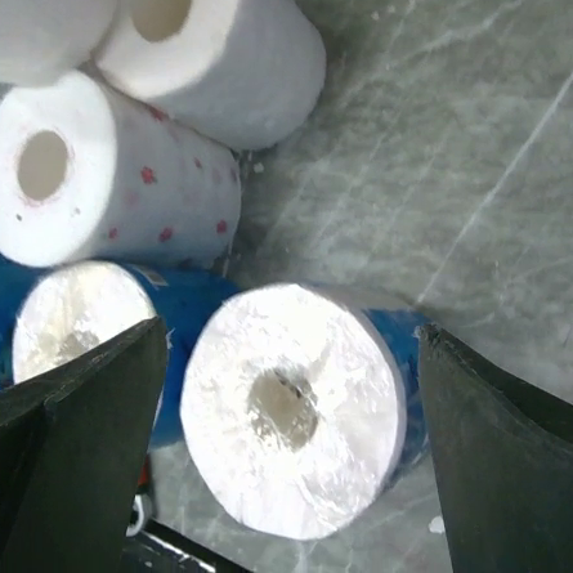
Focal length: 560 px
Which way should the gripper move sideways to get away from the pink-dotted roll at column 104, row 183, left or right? right
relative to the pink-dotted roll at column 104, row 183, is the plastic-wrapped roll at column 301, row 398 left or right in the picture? right
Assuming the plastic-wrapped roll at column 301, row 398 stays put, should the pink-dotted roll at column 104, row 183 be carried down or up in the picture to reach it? down
